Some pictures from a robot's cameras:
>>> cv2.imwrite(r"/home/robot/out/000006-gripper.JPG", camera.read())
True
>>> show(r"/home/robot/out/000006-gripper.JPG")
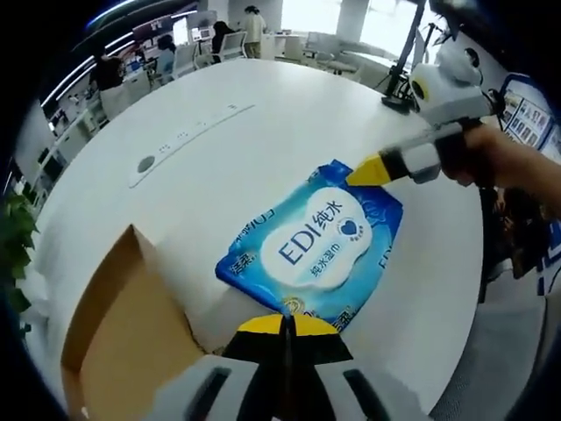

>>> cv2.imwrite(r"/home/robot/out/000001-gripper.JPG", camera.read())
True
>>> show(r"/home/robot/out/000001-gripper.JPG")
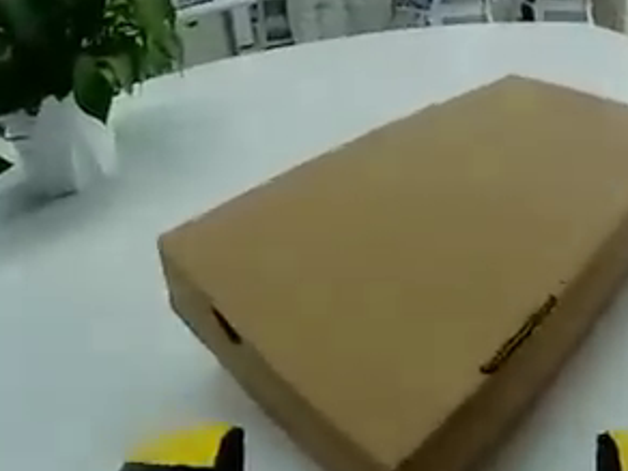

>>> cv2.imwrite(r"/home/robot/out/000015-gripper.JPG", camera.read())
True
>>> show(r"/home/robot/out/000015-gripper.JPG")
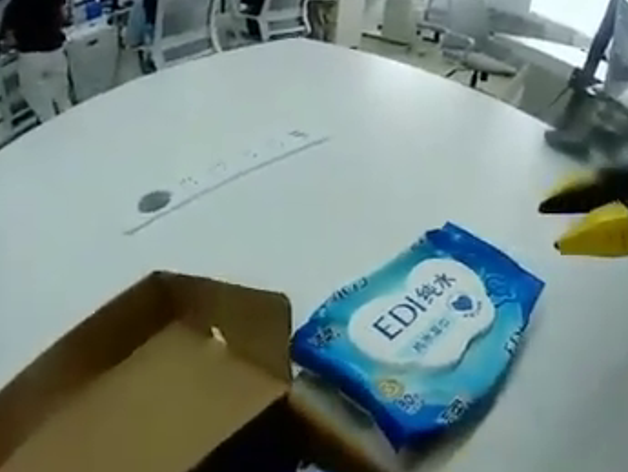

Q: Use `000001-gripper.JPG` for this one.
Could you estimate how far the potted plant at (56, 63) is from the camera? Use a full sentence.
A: From the lens, the potted plant at (56, 63) is about 41.2 cm away.
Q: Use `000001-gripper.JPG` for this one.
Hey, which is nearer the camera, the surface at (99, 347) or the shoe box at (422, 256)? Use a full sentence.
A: The nearer to the camera, of the surface at (99, 347) and the shoe box at (422, 256), is the shoe box at (422, 256).
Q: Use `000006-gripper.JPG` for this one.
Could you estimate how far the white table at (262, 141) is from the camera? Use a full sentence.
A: Looking through the camera, the white table at (262, 141) is about 26.7 cm away.
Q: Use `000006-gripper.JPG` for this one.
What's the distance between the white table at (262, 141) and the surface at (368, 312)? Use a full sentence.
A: The 3D distance between the white table at (262, 141) and the surface at (368, 312) comes to 27.6 cm.
